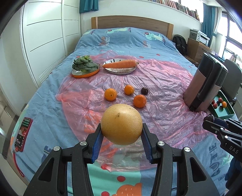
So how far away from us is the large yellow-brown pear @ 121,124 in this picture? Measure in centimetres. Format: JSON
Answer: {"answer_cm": 9}
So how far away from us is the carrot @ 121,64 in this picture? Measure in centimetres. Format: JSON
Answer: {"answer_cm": 47}
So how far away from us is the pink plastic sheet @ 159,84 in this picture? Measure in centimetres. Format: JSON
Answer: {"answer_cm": 38}
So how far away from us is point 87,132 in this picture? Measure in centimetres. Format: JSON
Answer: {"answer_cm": 23}
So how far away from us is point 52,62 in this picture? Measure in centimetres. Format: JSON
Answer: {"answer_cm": 82}
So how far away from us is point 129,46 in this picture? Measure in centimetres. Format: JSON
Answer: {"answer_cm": 90}
